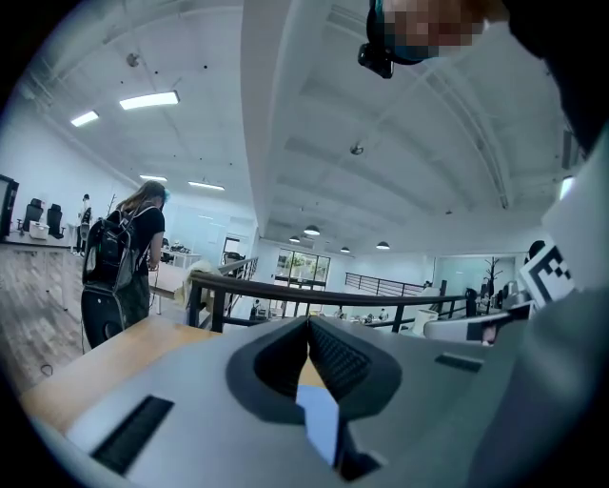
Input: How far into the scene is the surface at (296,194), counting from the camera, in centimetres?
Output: 484.1 centimetres.
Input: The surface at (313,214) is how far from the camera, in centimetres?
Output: Roughly 602.3 centimetres from the viewpoint.
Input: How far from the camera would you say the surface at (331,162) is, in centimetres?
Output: The depth is 319.3 centimetres.
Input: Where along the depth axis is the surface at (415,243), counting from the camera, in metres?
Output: The camera is 4.706 metres from the surface at (415,243).
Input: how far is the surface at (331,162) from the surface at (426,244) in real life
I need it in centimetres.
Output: roughly 443.8 centimetres
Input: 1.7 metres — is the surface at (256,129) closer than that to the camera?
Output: Yes
